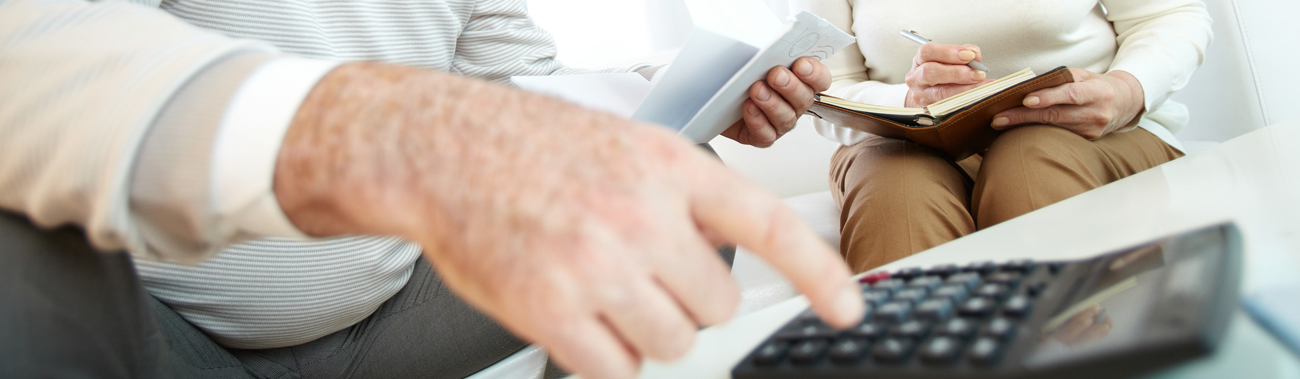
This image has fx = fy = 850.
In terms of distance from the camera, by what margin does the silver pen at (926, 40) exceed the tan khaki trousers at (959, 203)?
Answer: 15.9 centimetres
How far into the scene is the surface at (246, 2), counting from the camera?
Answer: 84.8 centimetres
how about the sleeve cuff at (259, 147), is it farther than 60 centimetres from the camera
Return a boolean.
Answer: false
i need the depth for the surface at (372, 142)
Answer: 39.8 centimetres
